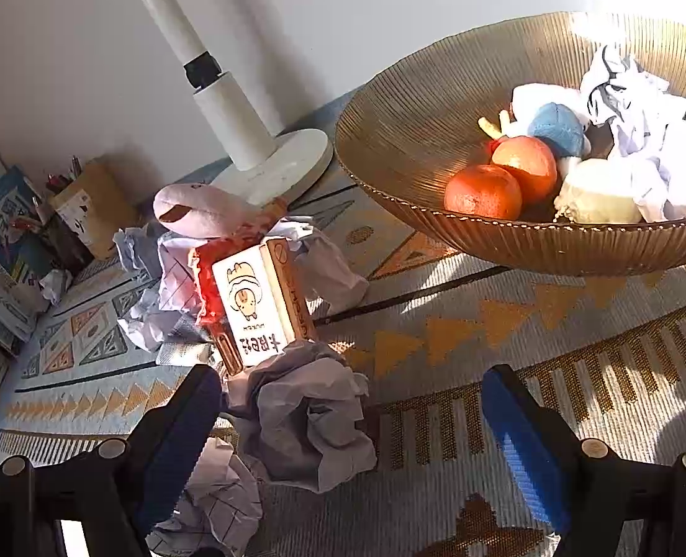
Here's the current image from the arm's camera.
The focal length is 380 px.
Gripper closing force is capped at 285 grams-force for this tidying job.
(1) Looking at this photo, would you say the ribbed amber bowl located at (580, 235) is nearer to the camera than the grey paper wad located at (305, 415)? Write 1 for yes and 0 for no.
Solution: 1
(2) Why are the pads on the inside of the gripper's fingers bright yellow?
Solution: The pads on the inside of the gripper's fingers are blue, not yellow.
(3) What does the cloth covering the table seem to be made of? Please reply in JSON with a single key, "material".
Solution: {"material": "woven fabric"}
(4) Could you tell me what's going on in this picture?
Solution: A two-fingered gripper reaches over a sunlit patterned cloth towards a pile of crumpled paper and a small box, with a wide bowl of orange fruit, soft toys and more paper nearby.
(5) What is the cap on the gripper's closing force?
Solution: The closing force is capped at 285 grams-force.
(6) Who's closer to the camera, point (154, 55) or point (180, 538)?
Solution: point (180, 538)
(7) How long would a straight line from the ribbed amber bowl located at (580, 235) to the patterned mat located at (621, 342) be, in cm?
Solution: Around 8cm, point to point.
